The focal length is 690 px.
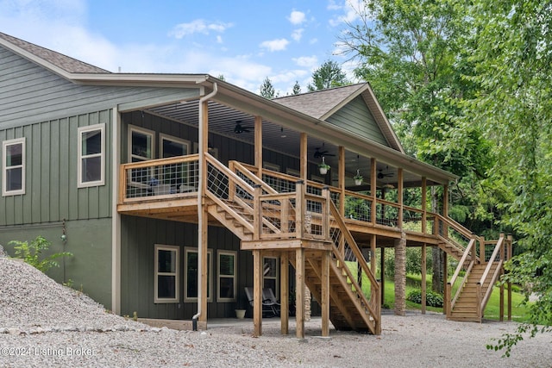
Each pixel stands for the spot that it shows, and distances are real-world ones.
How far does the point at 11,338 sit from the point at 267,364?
150 inches

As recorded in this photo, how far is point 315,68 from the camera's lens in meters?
61.7

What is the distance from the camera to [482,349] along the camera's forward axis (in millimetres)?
14336

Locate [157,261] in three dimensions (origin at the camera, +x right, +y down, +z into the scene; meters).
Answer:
(-2.91, 1.91, 16.97)

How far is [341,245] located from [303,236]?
9.62 ft

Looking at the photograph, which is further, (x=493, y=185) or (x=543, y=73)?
(x=493, y=185)

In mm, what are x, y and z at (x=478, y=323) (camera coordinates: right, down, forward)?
(6170, 4263, 21078)

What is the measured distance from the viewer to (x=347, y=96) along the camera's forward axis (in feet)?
77.6

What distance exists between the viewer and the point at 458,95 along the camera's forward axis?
3350cm

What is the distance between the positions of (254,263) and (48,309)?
4.07 metres

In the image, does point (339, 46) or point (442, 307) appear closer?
point (442, 307)

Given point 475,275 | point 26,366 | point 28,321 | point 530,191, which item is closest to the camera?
point 26,366

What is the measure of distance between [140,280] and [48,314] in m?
3.52

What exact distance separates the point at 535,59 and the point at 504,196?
82.1 feet

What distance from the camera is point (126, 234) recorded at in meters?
16.1

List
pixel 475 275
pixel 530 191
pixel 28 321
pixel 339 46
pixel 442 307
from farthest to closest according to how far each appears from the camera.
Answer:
pixel 339 46
pixel 442 307
pixel 475 275
pixel 28 321
pixel 530 191

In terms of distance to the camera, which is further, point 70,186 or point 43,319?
point 70,186

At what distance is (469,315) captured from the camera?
70.0ft

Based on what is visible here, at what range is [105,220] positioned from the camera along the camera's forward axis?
53.0 ft

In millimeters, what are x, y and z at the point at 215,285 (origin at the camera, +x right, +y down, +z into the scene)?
(-1691, 2831, 19219)

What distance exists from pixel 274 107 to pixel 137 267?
196 inches

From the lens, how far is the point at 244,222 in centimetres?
1385

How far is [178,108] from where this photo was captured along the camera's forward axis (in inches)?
652
